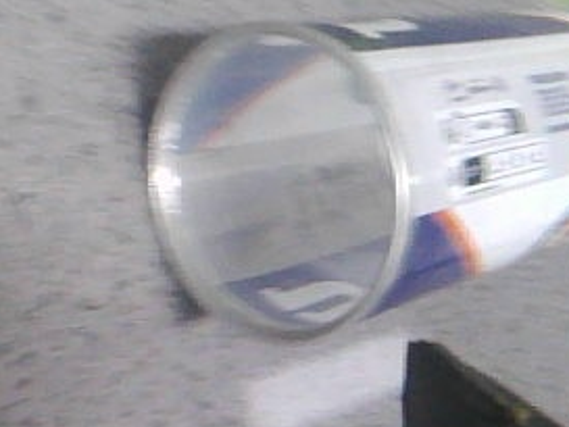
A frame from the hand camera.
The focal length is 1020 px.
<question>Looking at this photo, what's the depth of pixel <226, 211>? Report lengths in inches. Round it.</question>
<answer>Roughly 10 inches.</answer>
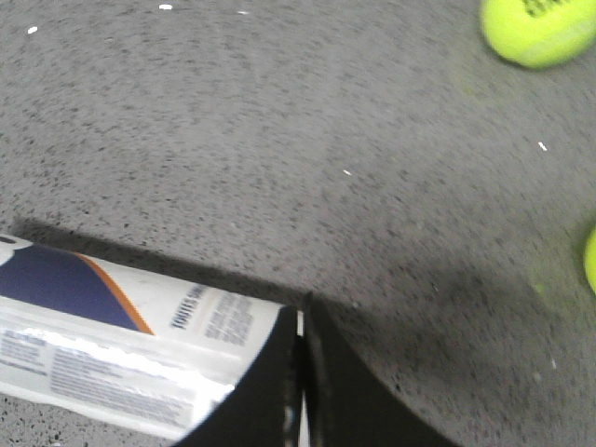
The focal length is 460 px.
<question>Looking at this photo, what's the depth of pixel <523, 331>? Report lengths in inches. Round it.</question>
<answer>Roughly 11 inches.</answer>
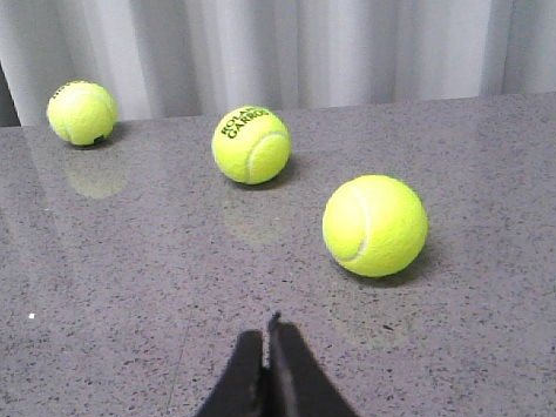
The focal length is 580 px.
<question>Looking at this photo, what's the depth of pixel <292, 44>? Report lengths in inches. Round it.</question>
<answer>Roughly 26 inches.</answer>
